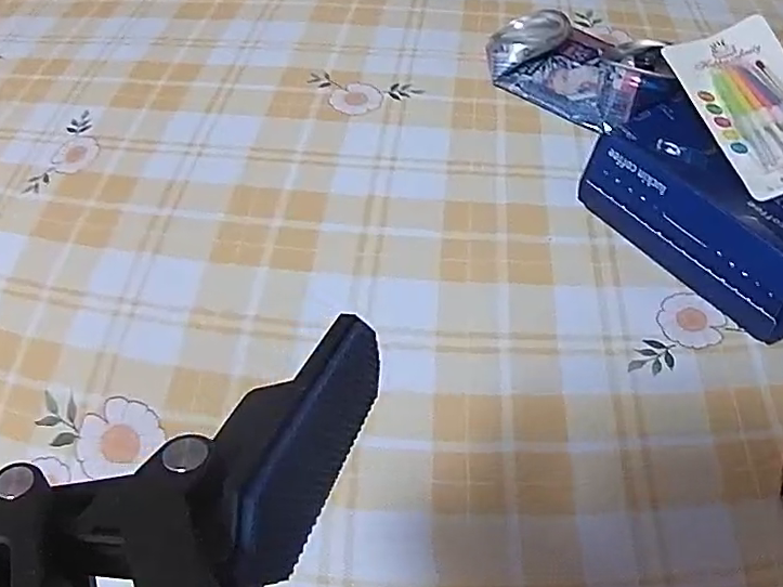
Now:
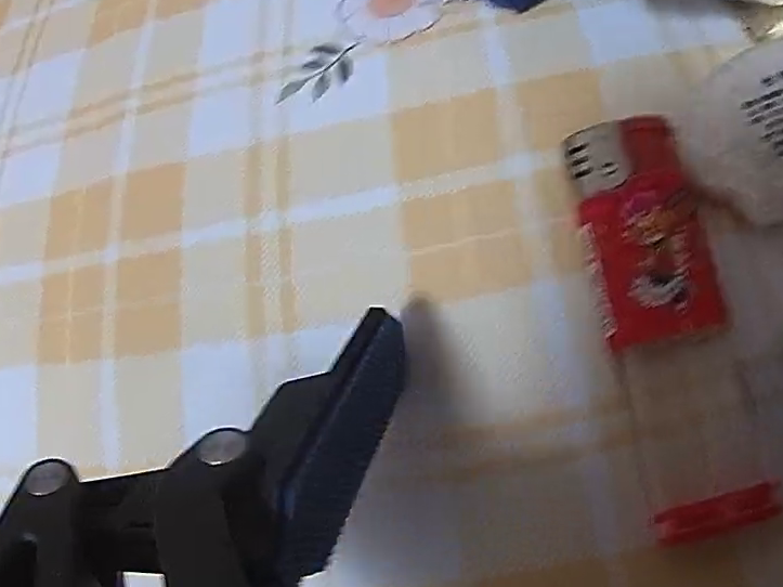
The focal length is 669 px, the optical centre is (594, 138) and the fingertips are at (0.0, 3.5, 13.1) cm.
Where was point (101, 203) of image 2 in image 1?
[491, 410]
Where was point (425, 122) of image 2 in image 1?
[723, 401]
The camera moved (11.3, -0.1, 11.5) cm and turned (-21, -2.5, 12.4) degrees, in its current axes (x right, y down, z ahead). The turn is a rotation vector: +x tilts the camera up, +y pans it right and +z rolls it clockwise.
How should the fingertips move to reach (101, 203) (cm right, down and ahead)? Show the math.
Match in image 1: (491, 410)
Lens distortion: too large to triangulate
Estimated depth ≈ 13.8 cm
Right of the camera ≈ -12.8 cm
Down from the camera ≈ 1.7 cm
Offset = (right, down, depth) - fingertips = (-12.8, 1.7, 13.8) - (0.0, 3.5, 13.1) = (-12.8, -1.8, 0.7) cm
Would closing now pinch that exact spot? no
